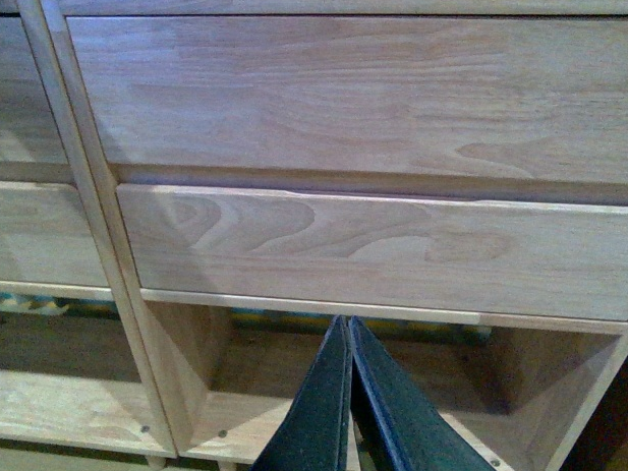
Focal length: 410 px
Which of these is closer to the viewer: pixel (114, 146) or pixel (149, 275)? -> pixel (114, 146)
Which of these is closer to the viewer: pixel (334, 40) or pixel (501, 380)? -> pixel (334, 40)
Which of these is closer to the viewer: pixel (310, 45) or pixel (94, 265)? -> pixel (310, 45)
